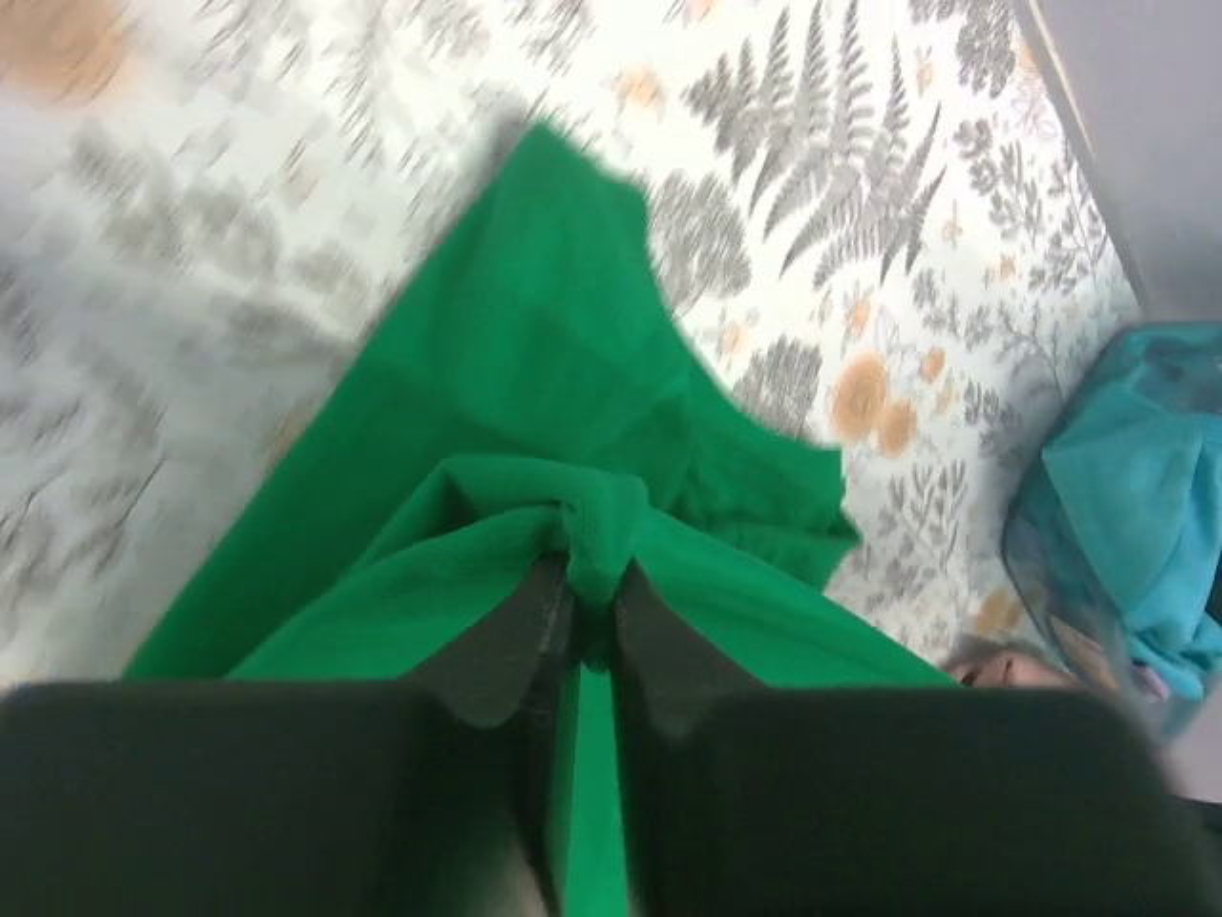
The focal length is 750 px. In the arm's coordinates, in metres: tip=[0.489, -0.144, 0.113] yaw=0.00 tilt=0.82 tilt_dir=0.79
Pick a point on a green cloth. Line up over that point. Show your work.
Green cloth: at (527, 411)
Going straight down, the gripper lands at: (410, 447)
Offset right in the image ≈ 0.038 m
Offset up in the image ≈ 0.005 m
Image right, in the arm's axes = (cos(yaw), sin(yaw)) = (cos(0.00), sin(0.00)) = (1.000, 0.000)
Image up, in the arm's axes = (-sin(yaw), cos(yaw)) = (0.000, 1.000)
Move = offset right × image right + offset up × image up = 0.038 × (1.000, 0.000) + 0.005 × (0.000, 1.000) = (0.038, 0.005) m
New position = tip + move = (0.489, -0.144) + (0.038, 0.005) = (0.527, -0.139) m
Length of the move = √(0.038² + 0.005²) = 0.038 m
Lined up before the move (within 0.02 m)? 0.038 ≥ 0.02, so no
